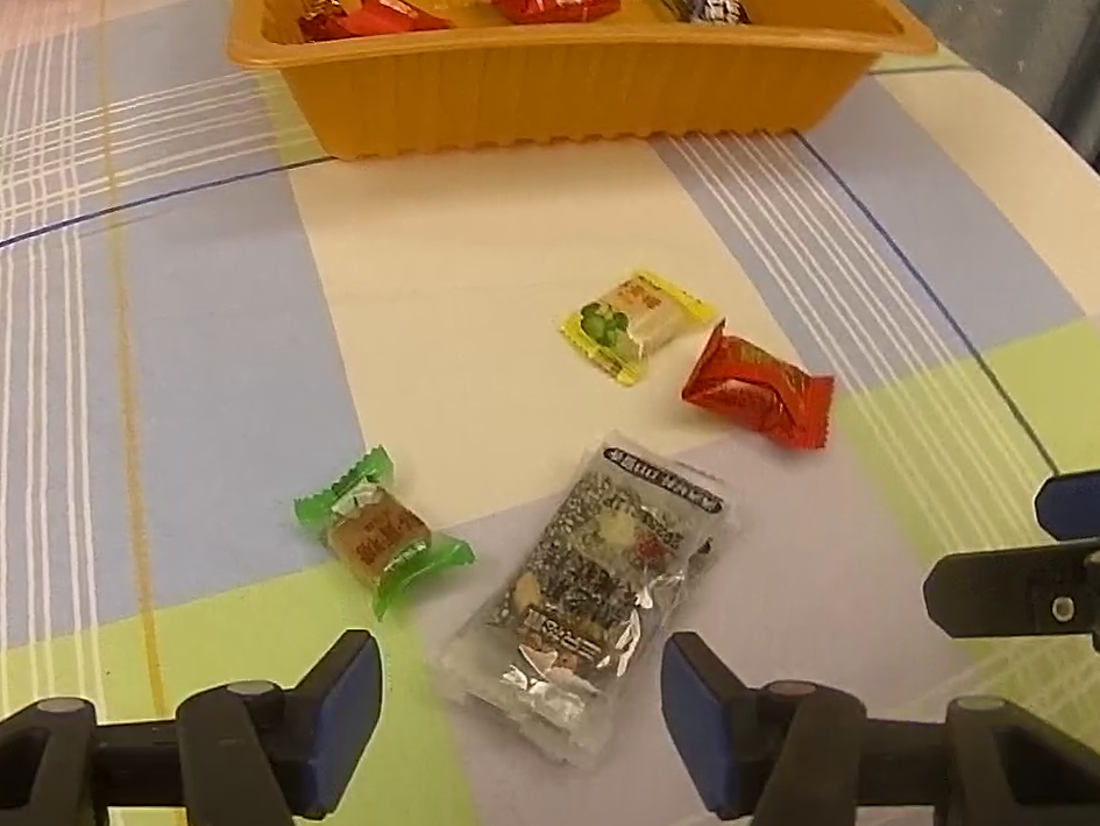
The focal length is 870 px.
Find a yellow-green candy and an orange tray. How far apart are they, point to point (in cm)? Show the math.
Yellow-green candy: pixel (637, 325), depth ≈ 27.6 cm
Orange tray: pixel (547, 92), depth ≈ 30.9 cm
Offset across the image ≈ 9.7 cm
Depth offset = 30.9 - 27.6 = 3.3 cm
Total distance = sqrt(offset across the image^2 + depth offset^2) = sqrt(9.7^2 + 3.3^2) = 10.2 cm
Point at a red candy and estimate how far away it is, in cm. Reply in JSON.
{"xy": [759, 389], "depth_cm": 25.7}
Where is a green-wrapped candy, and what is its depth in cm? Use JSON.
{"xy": [381, 531], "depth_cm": 22.5}
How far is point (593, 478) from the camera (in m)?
0.231
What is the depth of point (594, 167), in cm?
34.0
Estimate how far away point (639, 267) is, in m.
0.308
